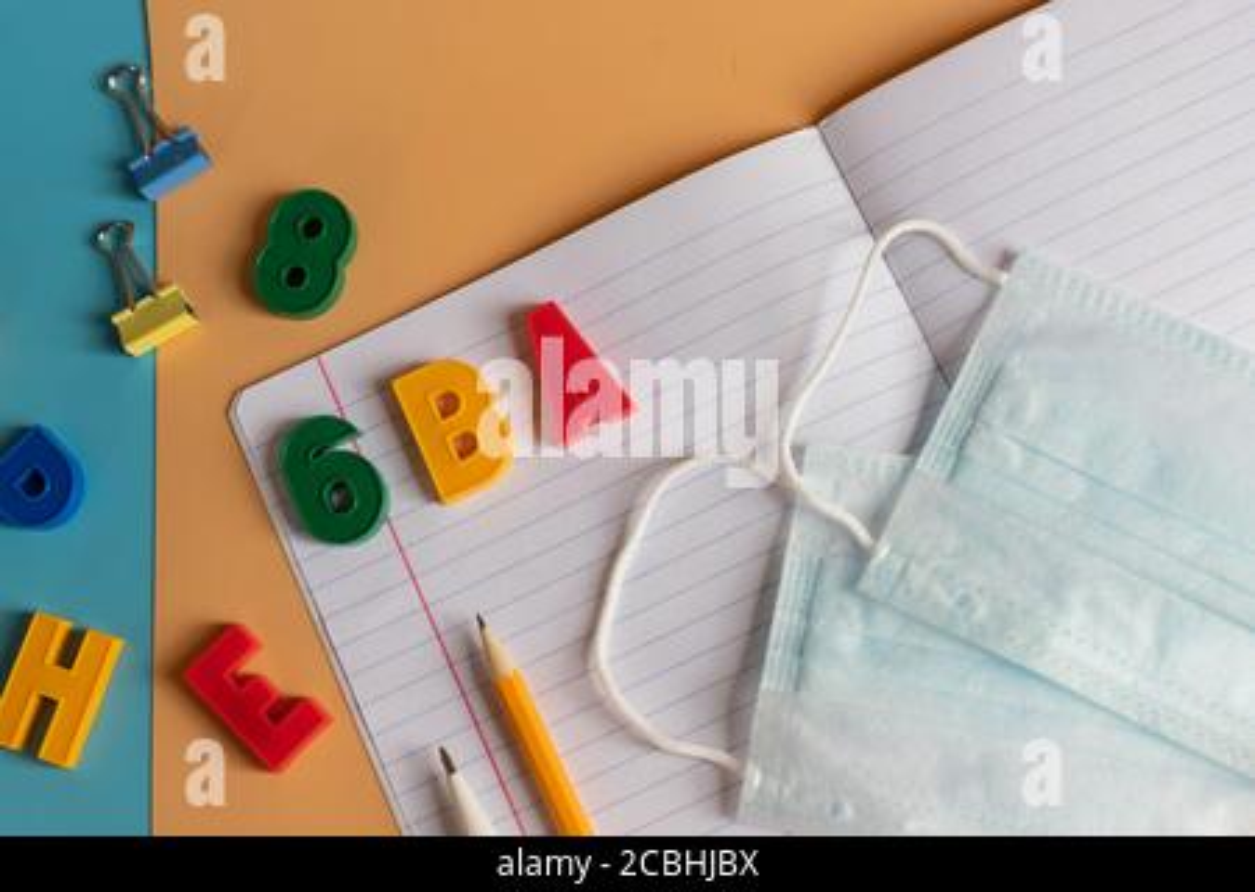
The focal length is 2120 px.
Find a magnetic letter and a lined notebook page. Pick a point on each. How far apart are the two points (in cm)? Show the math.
Magnetic letter: pixel (455, 427), depth ≈ 54.0 cm
Lined notebook page: pixel (570, 511), depth ≈ 54.0 cm
Gap in the image plane ≈ 3.6 cm
Depth gap = 54.0 - 54.0 = 0.0 cm
Total distance = sqrt(gap in the image plane^2 + depth gap^2) = sqrt(3.6^2 + 0.0^2) = 3.6 cm
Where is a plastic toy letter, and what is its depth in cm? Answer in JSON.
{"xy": [255, 701], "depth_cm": 53.7}
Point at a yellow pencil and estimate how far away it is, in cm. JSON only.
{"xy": [534, 740], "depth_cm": 52.7}
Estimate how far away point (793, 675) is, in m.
0.528
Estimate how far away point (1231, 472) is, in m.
0.519
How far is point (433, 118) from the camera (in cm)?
55.8
